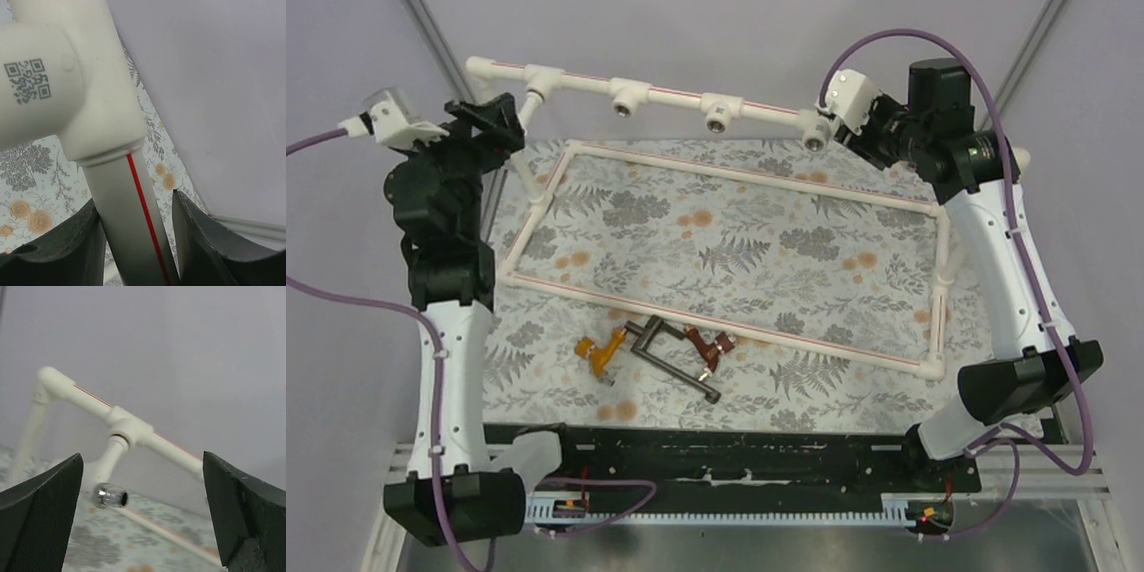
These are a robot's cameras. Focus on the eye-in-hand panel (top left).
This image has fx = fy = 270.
> Does the end socket at 16,78 lie left or right of the jaws?
Left.
> i need the depth for the end socket at 16,78
7.4 centimeters.
